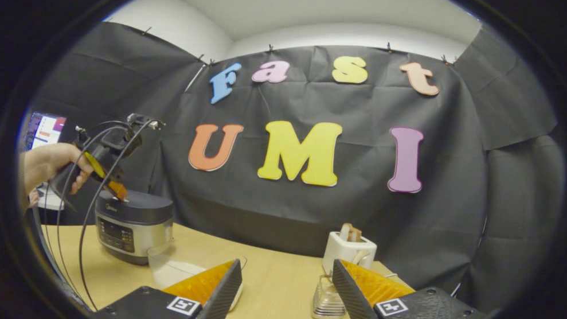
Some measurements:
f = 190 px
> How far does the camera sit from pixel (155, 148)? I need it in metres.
1.075 m.
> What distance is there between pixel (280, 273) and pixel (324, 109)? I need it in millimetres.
807 mm.
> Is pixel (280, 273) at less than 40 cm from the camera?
Nope.
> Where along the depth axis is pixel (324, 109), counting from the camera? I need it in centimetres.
87.8 cm.
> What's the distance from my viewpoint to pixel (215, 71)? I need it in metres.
1.332 m.
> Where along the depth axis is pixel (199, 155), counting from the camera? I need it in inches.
40.1 in.
